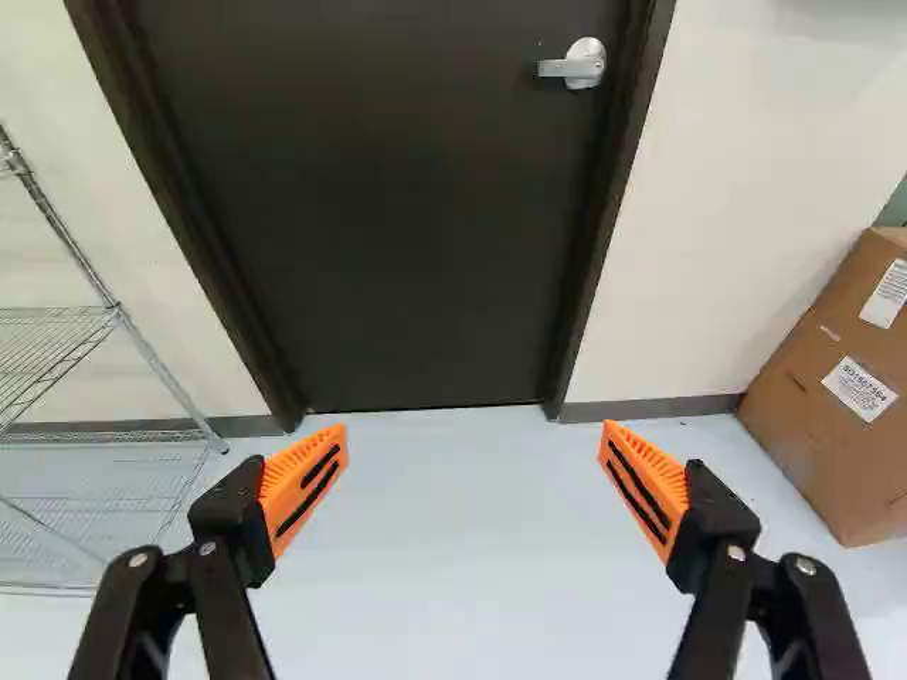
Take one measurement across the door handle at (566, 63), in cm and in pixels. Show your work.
Physical size ≈ 13.1 cm
Endpoints: (537, 63), (605, 63)
Size in pixels = 605 - 537 = 68 px
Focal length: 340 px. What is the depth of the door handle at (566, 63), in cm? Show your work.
Depth = focal length * physical size / size in pixels = 340 * 13.1 / 68 = 65.5 cm
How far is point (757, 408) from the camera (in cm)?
112.9
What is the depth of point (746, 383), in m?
1.159
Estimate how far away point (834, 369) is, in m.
0.887
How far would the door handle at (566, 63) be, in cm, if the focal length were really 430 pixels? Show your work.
Depth = focal length * physical size / size in pixels = 430 * 13.1 / 68 = 82.8 cm
